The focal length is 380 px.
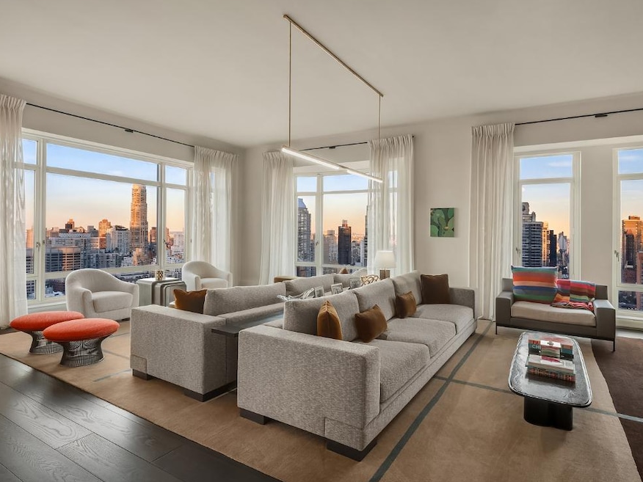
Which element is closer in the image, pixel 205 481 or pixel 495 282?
pixel 205 481

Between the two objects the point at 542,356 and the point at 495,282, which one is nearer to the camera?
the point at 542,356

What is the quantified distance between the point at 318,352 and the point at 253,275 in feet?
19.5

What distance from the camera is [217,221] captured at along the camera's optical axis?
299 inches

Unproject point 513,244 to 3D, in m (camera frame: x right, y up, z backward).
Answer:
(3.01, -0.06, -5.74)

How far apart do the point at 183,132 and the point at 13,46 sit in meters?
3.18

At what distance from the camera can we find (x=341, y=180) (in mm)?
7532

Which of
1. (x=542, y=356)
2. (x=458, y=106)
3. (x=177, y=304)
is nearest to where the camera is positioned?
(x=542, y=356)

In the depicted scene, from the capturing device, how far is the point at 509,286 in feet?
16.5

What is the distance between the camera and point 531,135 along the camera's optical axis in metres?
5.26

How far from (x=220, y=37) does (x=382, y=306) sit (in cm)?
301

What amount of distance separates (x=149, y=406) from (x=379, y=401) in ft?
5.58

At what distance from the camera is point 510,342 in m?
4.34

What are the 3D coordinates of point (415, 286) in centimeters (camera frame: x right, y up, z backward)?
(119, -57, -468)

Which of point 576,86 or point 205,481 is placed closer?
point 205,481

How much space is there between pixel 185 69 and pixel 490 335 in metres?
4.84

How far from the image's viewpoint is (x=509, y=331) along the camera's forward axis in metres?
4.80

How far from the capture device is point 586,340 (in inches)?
177

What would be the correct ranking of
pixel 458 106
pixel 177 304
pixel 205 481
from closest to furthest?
pixel 205 481 < pixel 177 304 < pixel 458 106

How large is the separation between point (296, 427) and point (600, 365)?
3159 mm

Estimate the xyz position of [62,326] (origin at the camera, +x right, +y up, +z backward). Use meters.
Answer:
(-2.39, -0.79, -3.59)

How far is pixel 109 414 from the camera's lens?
2.69 m

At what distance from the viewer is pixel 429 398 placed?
289 cm
